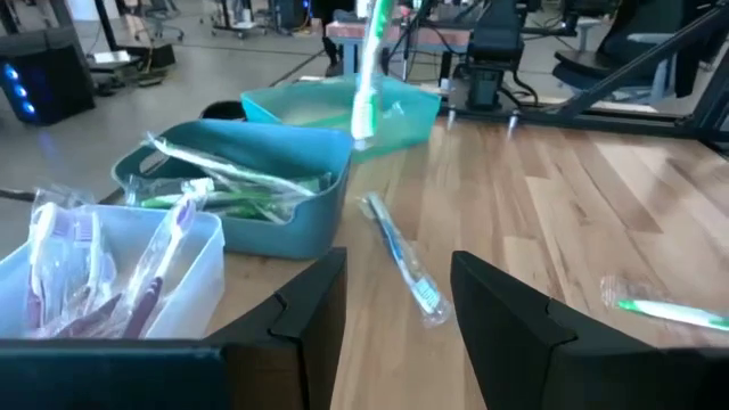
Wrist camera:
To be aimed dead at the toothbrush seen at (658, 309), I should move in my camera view down.
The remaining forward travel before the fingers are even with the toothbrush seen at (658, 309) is 161 mm.
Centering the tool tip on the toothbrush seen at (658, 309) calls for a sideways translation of 233 mm to the right.
